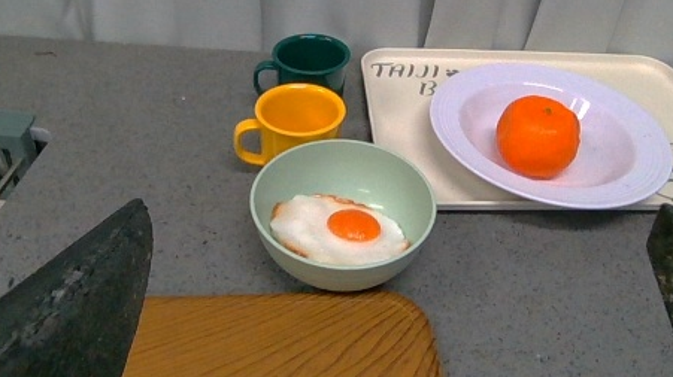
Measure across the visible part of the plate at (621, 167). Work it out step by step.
Actual size ≈ 22.5 cm
Opposite edges: (431, 101), (670, 170)
Size in the image = √((670 - 431)² + (170 - 101)²) = 249 px
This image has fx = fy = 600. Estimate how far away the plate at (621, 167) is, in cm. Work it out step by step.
Depth = focal length · actual size / size in the image = 600 · 22.5 / 249 = 54.2 cm
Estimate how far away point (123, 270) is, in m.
0.086
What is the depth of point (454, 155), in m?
0.526
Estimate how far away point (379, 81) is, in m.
0.675
